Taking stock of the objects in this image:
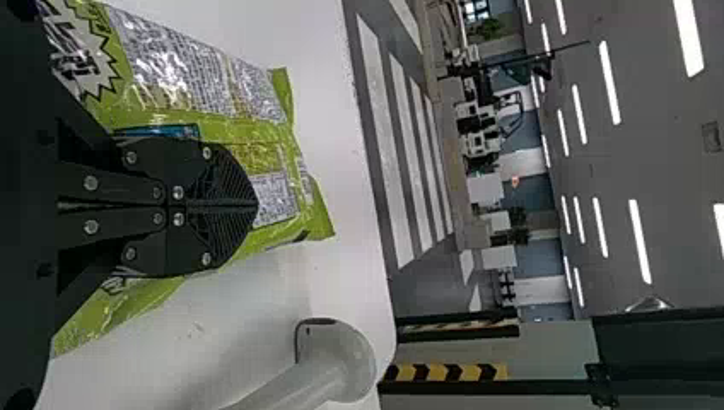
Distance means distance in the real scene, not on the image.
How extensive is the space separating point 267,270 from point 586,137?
8700 mm

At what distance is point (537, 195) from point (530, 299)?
13.003 feet

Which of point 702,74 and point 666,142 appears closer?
point 702,74

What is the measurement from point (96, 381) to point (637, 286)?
7.351 meters

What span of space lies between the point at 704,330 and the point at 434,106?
578.8cm

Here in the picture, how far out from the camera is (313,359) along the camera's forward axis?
0.286 metres

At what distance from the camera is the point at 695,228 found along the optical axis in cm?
376.6

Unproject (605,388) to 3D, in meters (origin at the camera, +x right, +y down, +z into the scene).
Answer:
(0.761, 0.594, 1.177)

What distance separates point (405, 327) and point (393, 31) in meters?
3.451

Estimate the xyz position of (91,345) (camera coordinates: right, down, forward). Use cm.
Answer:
(-14.0, 7.2, 18.6)

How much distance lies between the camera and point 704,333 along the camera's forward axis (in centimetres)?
119.5

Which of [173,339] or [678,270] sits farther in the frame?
[678,270]

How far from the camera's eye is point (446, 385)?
1.384 metres

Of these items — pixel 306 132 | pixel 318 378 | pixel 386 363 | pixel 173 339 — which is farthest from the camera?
pixel 386 363

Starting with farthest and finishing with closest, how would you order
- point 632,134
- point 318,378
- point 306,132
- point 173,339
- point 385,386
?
point 632,134
point 385,386
point 306,132
point 318,378
point 173,339

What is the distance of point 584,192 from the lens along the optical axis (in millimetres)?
8637

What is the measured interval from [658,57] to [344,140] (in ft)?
15.959

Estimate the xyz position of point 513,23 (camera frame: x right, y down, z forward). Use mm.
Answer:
(5460, -6787, 13850)

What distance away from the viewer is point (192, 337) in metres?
0.241

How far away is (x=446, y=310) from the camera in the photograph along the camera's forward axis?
184.72 inches

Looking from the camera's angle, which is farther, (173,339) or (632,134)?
(632,134)

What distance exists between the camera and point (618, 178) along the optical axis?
5985 millimetres

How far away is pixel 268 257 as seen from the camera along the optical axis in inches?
12.99
